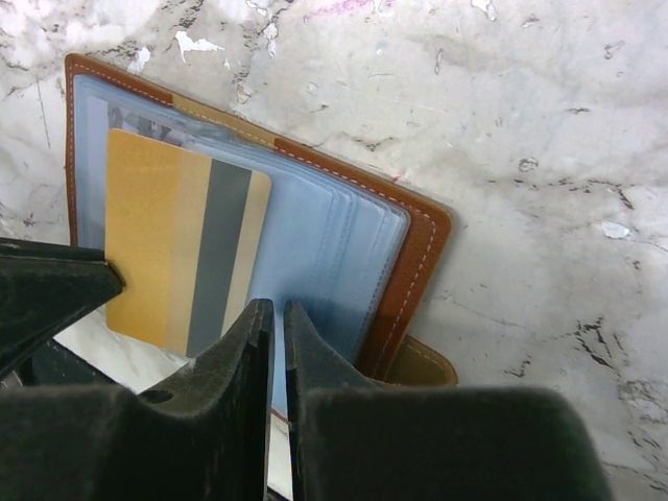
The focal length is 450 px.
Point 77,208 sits 18.4 centimetres from the camera.
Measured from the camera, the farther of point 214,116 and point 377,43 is point 214,116.
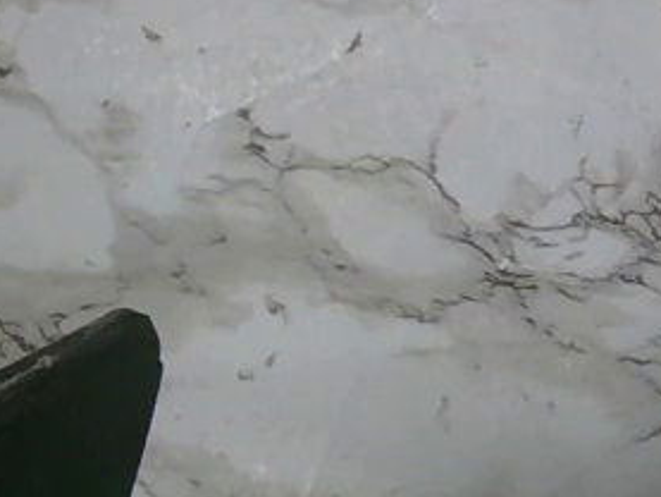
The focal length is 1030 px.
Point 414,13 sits 28.2 centimetres from the camera.
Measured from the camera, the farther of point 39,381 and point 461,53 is point 461,53.
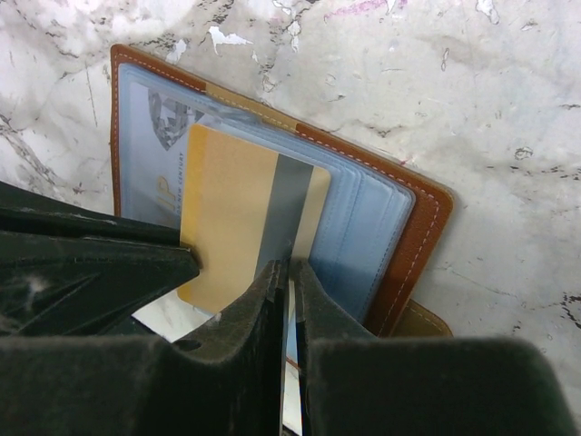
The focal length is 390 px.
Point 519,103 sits 9.7 centimetres from the camera.
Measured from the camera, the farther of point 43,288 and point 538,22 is point 43,288.
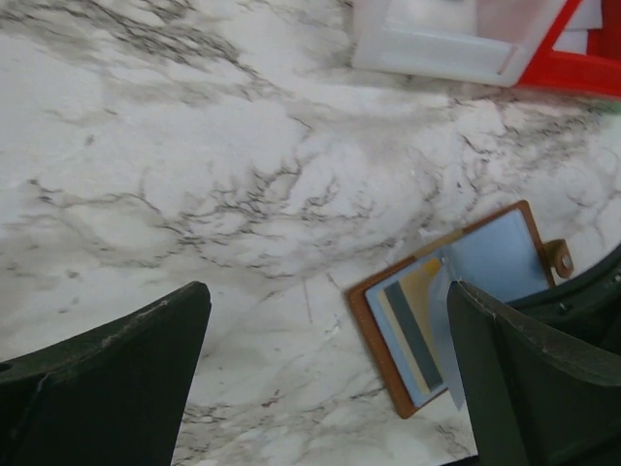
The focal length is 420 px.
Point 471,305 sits 11.9 centimetres from the camera.
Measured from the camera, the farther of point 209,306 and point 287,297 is point 287,297.
